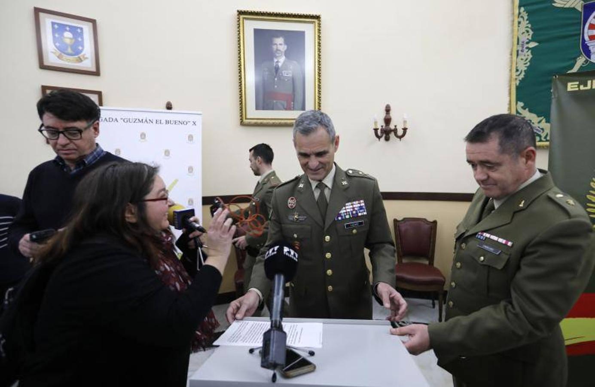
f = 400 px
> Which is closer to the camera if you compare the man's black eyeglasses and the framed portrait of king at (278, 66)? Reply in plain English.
Of the man's black eyeglasses and the framed portrait of king at (278, 66), the camera is closer to the man's black eyeglasses.
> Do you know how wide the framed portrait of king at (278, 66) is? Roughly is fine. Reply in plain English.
Edge to edge, the framed portrait of king at (278, 66) spans 592 millimeters.
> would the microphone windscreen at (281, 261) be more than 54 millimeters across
yep
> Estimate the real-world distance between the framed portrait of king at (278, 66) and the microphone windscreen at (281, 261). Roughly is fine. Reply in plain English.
The real-world distance between the framed portrait of king at (278, 66) and the microphone windscreen at (281, 261) is approximately 2320 millimeters.
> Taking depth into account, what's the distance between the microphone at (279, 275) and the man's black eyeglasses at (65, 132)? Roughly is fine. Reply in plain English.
distance from the microphone at (279, 275) to the man's black eyeglasses at (65, 132) is roughly 986 millimeters
